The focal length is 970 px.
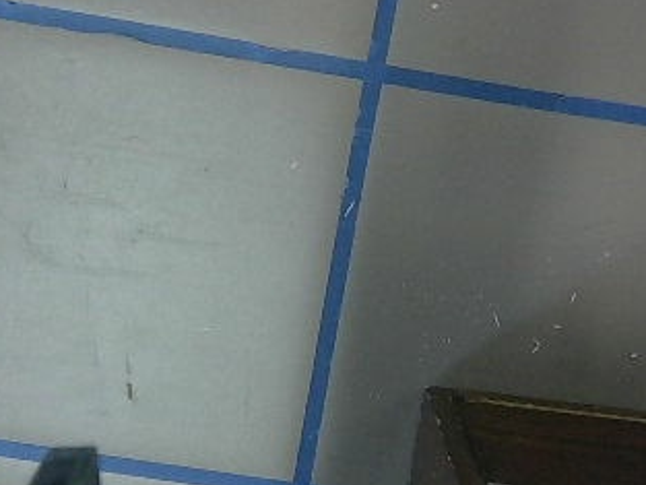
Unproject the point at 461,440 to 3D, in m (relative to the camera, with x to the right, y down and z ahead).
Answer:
(0.066, 0.094, 0.462)

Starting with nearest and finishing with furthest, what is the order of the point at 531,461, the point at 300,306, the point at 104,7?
the point at 531,461, the point at 104,7, the point at 300,306

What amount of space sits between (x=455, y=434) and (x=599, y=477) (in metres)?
0.069

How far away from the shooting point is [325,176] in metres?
0.510

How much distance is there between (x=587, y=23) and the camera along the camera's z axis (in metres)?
0.496

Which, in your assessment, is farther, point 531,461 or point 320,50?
point 320,50

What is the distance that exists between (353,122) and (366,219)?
0.052 meters

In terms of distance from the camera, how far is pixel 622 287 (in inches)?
20.60

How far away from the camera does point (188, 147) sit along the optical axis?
0.506 m

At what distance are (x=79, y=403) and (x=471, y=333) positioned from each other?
21.8 cm

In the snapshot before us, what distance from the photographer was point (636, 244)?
519mm

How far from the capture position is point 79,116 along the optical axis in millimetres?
502

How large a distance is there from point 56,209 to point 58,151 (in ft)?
0.101

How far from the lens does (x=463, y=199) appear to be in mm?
513

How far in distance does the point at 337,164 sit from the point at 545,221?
116 millimetres

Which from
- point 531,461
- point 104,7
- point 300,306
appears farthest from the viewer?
point 300,306

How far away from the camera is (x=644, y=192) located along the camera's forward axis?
0.514m

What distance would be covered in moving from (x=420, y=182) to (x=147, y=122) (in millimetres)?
147

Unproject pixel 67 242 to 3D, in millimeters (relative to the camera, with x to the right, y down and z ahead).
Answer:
(-137, 0, 515)

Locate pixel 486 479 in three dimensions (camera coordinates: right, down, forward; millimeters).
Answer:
(71, 103, 424)

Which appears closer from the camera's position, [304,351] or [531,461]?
[531,461]

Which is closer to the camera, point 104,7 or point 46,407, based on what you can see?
point 104,7

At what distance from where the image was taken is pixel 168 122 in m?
0.503
